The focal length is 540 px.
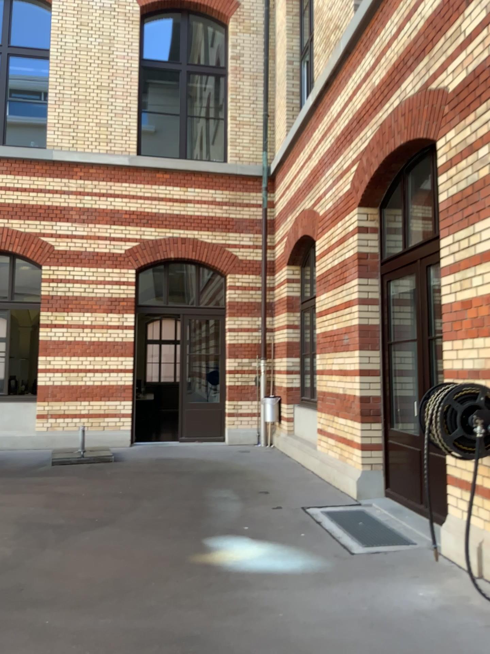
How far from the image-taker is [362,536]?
4.30 meters

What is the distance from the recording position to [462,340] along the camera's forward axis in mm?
3947

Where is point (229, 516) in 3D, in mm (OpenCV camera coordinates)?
(-148, 1727, 4902)

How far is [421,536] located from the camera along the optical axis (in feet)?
14.1

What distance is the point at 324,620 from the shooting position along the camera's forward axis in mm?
2928

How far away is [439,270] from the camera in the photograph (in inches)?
164

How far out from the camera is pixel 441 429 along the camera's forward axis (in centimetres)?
327

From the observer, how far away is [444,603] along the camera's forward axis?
10.2ft

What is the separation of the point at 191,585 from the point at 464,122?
11.9 ft

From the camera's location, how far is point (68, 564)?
379 cm

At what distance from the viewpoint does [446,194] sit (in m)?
4.05

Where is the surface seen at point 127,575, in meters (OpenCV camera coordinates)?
(-0.79, 1.66, 3.61)

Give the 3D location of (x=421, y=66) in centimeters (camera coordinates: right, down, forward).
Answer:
(147, -217, 455)

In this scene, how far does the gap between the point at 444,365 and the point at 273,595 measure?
2.09 metres
